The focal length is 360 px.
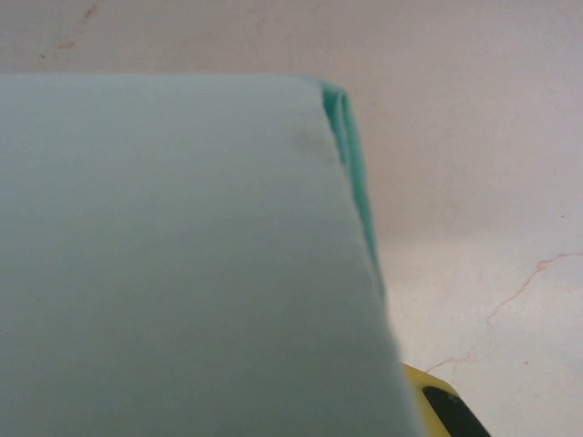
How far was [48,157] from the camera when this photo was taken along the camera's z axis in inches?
3.42

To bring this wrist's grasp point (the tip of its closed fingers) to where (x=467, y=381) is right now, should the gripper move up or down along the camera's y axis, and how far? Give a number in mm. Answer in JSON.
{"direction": "down", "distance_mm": 29}

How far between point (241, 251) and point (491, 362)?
11.3 cm

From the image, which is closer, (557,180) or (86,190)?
(86,190)

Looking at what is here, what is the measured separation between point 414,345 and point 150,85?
0.393 ft

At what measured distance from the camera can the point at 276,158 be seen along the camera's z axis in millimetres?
96

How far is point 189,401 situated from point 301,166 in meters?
0.06

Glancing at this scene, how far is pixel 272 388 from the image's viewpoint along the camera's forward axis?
0.06m

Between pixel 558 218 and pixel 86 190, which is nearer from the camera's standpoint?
pixel 86 190

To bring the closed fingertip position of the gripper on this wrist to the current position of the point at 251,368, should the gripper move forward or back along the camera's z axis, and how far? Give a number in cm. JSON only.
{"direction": "back", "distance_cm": 2.1}

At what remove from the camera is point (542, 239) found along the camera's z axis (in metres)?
0.13

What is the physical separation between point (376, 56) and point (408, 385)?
0.09 meters

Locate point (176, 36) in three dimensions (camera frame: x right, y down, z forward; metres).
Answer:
(-0.029, -0.046, 0.090)

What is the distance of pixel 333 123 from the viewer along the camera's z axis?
4.07 inches

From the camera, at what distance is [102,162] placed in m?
0.09

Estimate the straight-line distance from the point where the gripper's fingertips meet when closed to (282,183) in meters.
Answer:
0.04

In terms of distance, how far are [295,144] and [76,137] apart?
55 mm

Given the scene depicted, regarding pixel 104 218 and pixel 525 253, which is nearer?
pixel 104 218

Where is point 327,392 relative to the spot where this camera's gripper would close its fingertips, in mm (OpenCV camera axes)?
(6, -2, -29)

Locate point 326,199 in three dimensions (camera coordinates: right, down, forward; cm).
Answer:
(1.0, -0.5, 9.9)

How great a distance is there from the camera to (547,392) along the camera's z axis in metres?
0.15

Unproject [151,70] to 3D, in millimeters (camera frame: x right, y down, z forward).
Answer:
(-35, -38, 91)

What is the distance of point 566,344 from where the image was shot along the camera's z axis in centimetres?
14.5

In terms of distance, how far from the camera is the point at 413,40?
0.10 m

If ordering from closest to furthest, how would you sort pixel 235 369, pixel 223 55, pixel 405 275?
pixel 235 369 < pixel 223 55 < pixel 405 275

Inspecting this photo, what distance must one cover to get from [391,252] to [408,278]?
0.039 feet

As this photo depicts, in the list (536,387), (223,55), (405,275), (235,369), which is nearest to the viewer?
(235,369)
